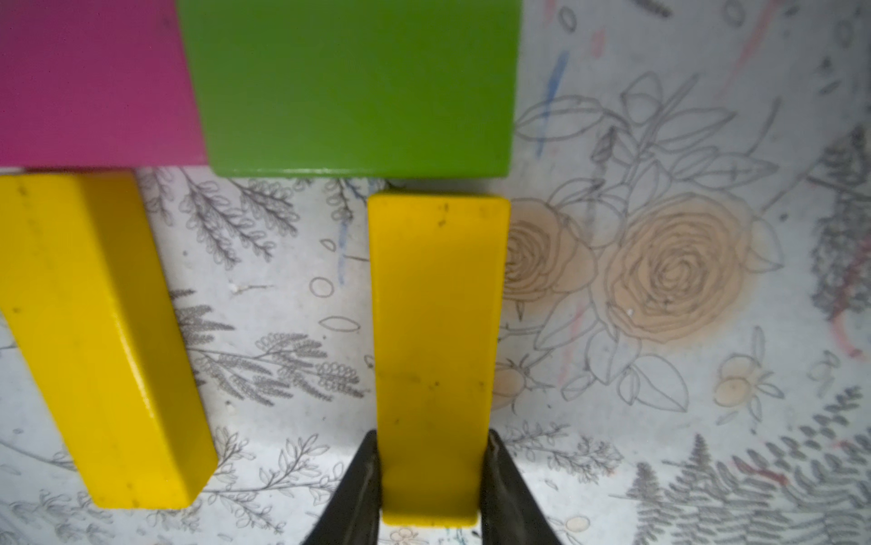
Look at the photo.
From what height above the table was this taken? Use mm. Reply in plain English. The lens's height over the table is 79 millimetres.
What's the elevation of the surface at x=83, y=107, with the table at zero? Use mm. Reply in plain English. Measured up from the table, the surface at x=83, y=107 is at 15 millimetres.
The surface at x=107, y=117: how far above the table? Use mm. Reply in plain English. The surface at x=107, y=117 is 15 millimetres above the table.
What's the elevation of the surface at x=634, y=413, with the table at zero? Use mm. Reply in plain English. Relative to the table, the height of the surface at x=634, y=413 is 0 millimetres.
